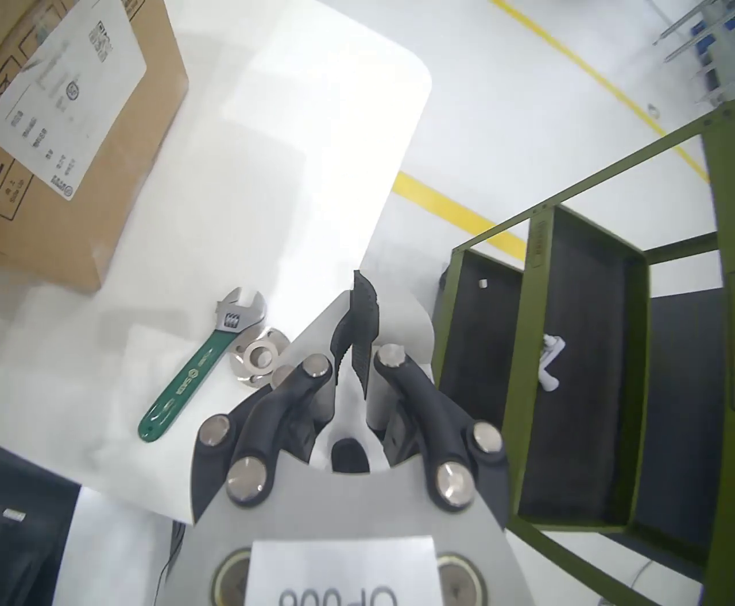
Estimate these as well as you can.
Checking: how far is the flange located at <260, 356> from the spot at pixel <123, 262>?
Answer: 15.2 cm.
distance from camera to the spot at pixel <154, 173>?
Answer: 26.1 cm.
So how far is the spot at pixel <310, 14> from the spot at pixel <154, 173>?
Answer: 28.9 cm.
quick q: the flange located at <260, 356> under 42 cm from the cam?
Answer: Yes.
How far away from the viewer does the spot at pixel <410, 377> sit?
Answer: 7.9 cm.
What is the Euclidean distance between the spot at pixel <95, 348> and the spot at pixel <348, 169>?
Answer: 30.0 cm.
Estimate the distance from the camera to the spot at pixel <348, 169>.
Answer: 31.3 cm.
